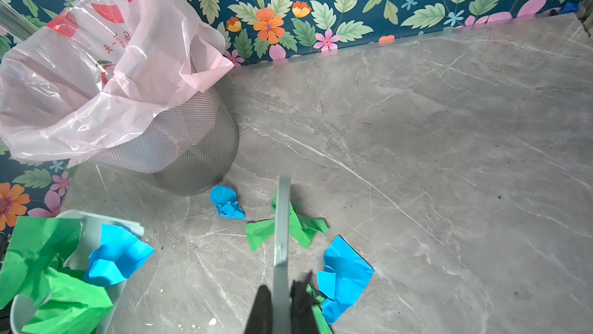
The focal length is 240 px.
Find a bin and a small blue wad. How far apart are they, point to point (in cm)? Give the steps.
Bin: pixel (175, 151), depth ≈ 40.2 cm
Small blue wad: pixel (227, 203), depth ≈ 44.2 cm
Offset in the image plane ≈ 11.8 cm
Depth offset = 44.2 − 40.2 = 4.0 cm
Straight-line distance = √(offset in the image plane² + depth offset²) = √(11.8² + 4.0²) = 12.5 cm
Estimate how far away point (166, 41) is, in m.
0.294
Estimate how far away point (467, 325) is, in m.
0.309
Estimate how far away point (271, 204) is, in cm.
43.9
